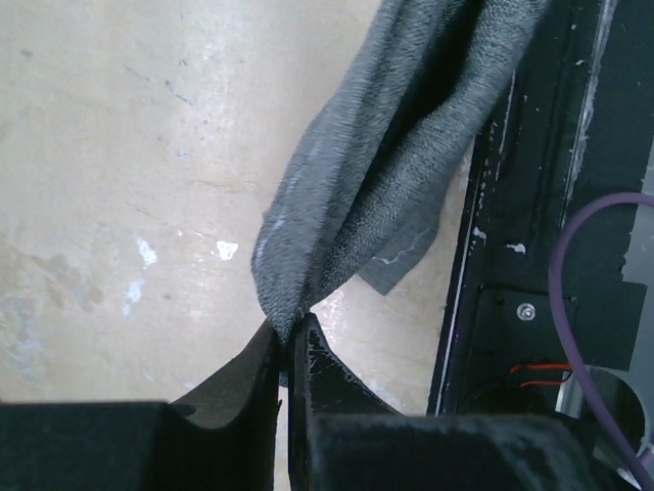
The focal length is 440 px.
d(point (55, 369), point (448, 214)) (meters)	0.366
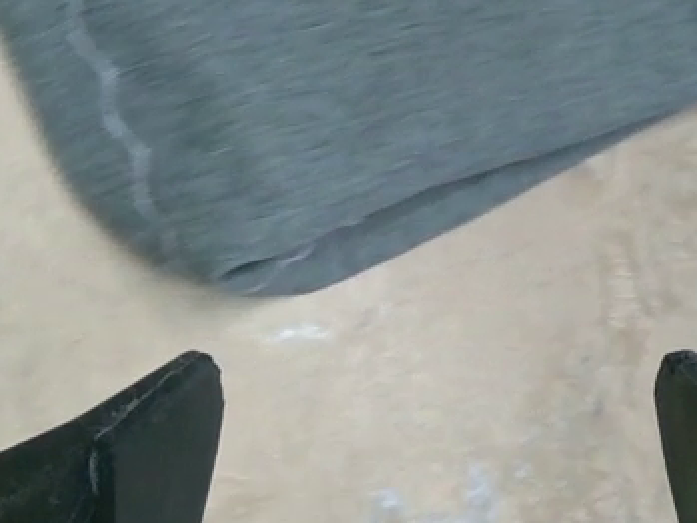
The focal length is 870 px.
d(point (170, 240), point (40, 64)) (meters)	0.058
